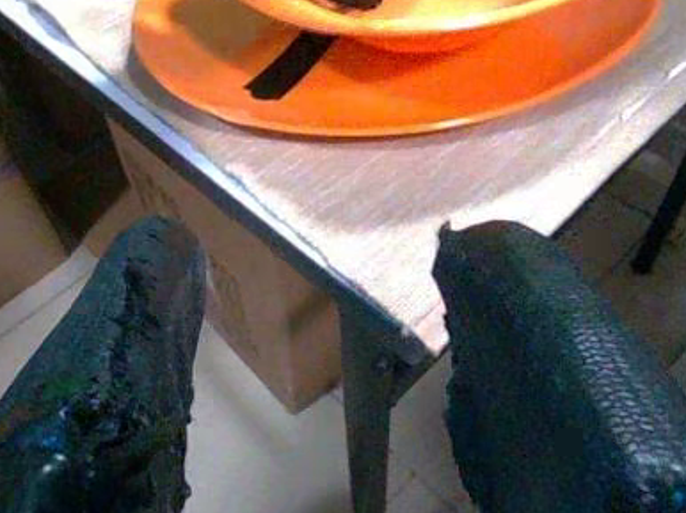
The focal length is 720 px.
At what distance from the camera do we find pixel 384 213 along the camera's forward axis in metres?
0.251

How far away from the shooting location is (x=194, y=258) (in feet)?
0.305

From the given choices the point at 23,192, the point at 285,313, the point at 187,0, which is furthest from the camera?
the point at 23,192

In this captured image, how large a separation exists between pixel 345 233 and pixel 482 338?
6.54 inches

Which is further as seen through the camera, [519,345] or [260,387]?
[260,387]

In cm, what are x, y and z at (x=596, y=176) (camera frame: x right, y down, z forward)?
(8.6, -2.8, 25.4)

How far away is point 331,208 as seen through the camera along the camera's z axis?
0.834 ft

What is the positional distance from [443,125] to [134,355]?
204mm

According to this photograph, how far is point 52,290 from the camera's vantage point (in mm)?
1015

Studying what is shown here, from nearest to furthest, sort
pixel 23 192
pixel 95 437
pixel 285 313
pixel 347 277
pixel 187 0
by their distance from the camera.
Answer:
1. pixel 95 437
2. pixel 347 277
3. pixel 187 0
4. pixel 285 313
5. pixel 23 192

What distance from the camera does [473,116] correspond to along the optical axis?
0.257 metres

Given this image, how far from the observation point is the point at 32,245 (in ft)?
3.188

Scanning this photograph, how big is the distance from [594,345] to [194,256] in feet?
0.162

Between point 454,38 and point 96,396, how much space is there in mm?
222

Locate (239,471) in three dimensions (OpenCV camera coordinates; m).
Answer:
(-0.123, 0.251, 0.860)

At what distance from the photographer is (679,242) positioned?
38.70 inches

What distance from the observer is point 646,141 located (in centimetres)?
26.2

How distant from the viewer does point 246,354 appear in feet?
2.932

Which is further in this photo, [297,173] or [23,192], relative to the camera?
[23,192]

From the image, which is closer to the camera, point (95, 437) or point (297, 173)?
point (95, 437)

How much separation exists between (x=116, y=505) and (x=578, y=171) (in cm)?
22.3

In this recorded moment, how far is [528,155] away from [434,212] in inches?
1.65

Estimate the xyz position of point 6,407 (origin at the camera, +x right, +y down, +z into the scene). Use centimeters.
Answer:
(-3.0, 1.4, 6.3)
